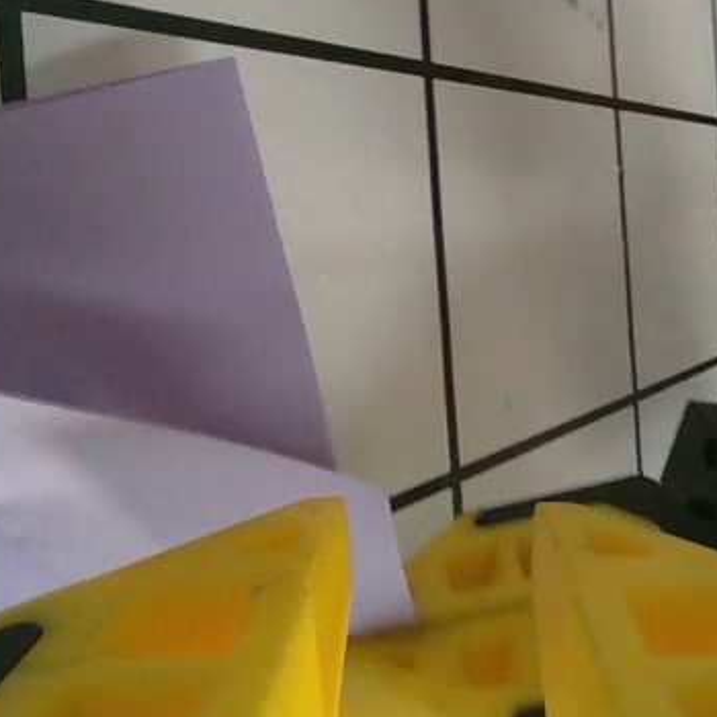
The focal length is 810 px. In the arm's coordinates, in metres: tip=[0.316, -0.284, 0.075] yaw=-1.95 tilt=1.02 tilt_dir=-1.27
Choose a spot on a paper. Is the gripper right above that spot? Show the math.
Paper: at (41, 263)
Spot straight below the gripper: (133, 479)
Error right in the picture ≈ -0.016 m
Error up in the picture ≈ 0.035 m
Picture right, in the arm's axes = (cos(yaw), sin(yaw)) = (cos(-1.95), sin(-1.95)) = (-0.370, -0.929)
Picture up, in the arm's axes = (-sin(yaw), cos(yaw)) = (0.929, -0.370)
Move = error right × picture right + error up × picture up = -0.016 × (-0.370, -0.929) + 0.035 × (0.929, -0.370) = (0.038, 0.002) m
Goal = tip + move = (0.316, -0.284) + (0.038, 0.002) = (0.354, -0.282) m
Length of the move = √(0.038² + 0.002²) = 0.038 m
Lined up (within 0.02 m)? 0.038 ≥ 0.02, so no
